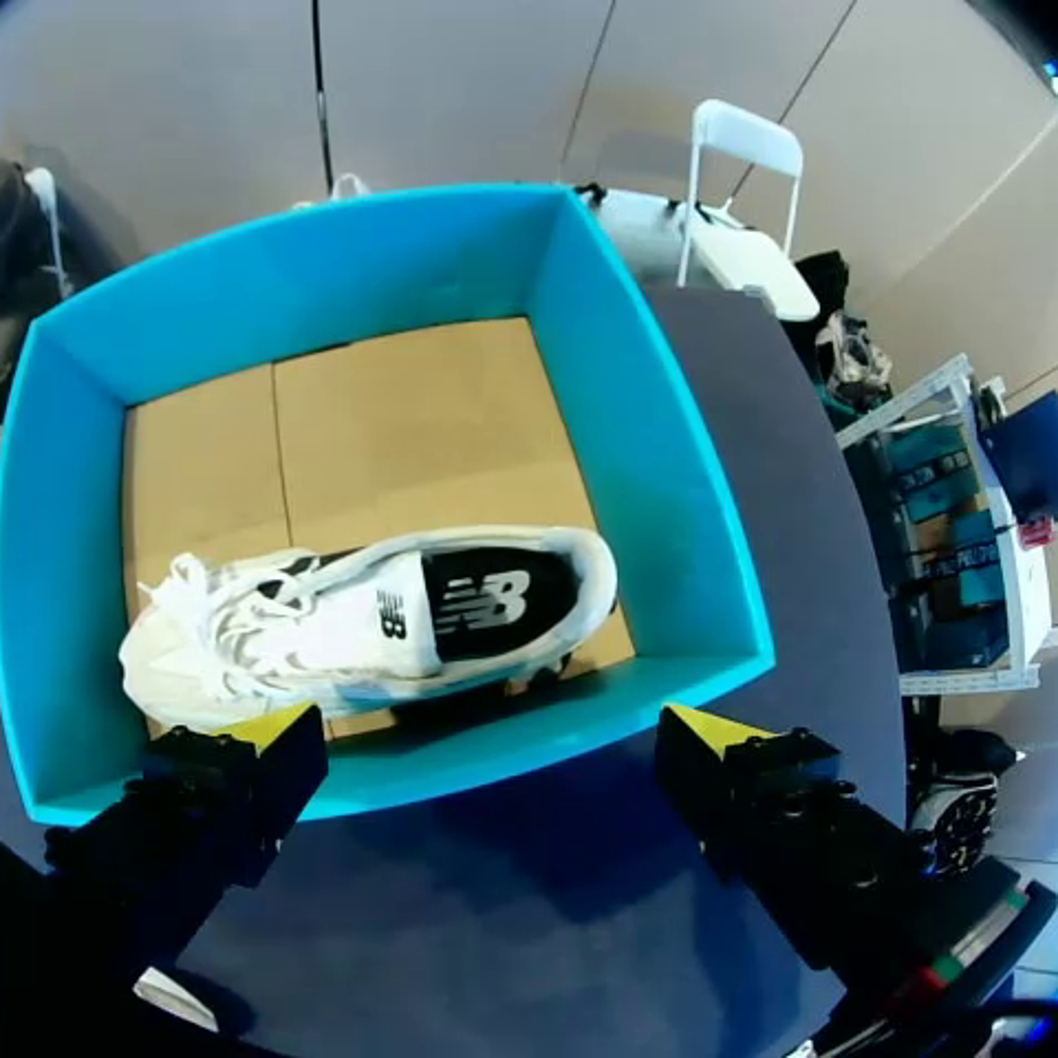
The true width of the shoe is 68 millimetres.
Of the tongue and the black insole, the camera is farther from the black insole.
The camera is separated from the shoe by 187 millimetres.
